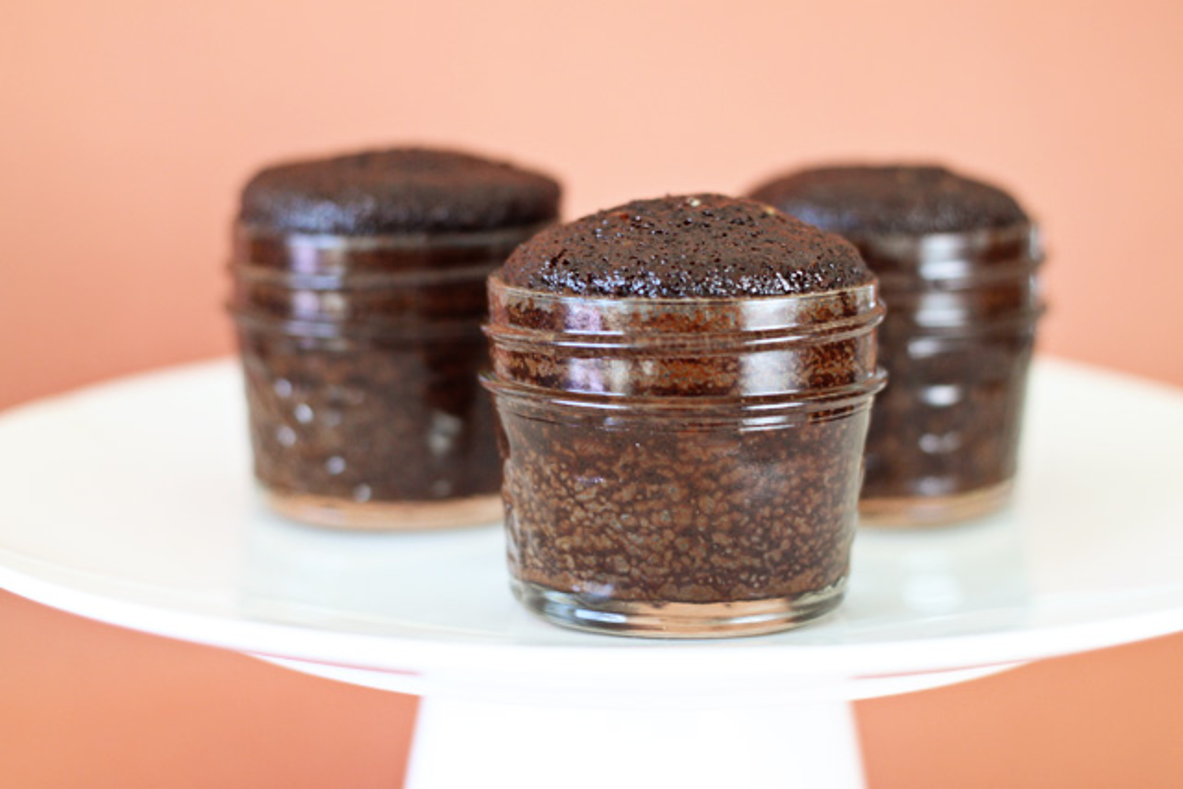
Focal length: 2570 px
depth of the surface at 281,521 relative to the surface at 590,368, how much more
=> Approximately 10.4 centimetres
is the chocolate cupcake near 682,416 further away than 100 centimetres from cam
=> No
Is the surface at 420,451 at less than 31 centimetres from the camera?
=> No
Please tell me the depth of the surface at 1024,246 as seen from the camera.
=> Approximately 51.9 centimetres
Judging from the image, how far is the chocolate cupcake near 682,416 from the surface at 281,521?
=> Approximately 13.8 centimetres
